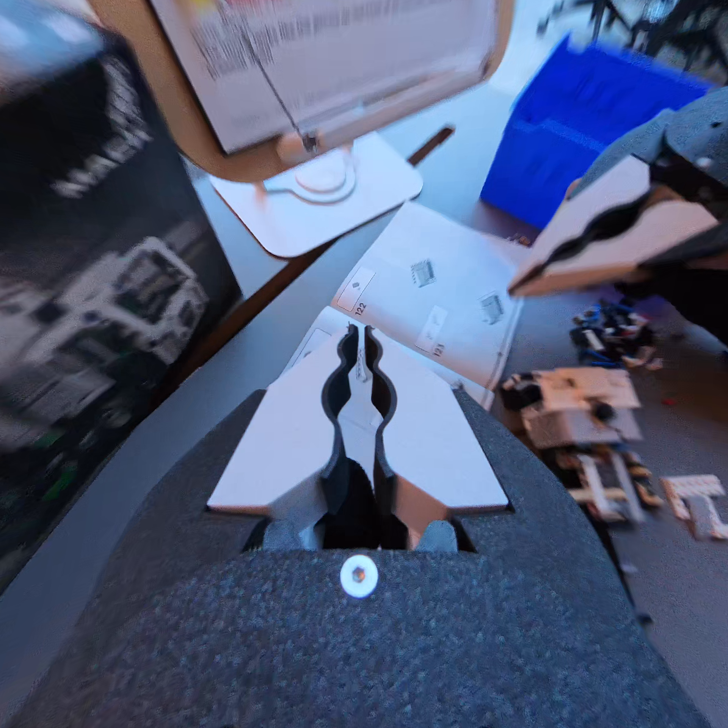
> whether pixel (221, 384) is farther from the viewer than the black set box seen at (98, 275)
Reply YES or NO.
YES
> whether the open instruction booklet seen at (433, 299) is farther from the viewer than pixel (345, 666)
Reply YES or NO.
YES
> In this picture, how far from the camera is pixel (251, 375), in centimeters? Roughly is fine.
28
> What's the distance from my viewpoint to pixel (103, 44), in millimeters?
129
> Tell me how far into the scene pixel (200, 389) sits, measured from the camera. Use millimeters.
269
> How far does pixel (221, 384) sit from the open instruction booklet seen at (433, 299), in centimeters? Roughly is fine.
22
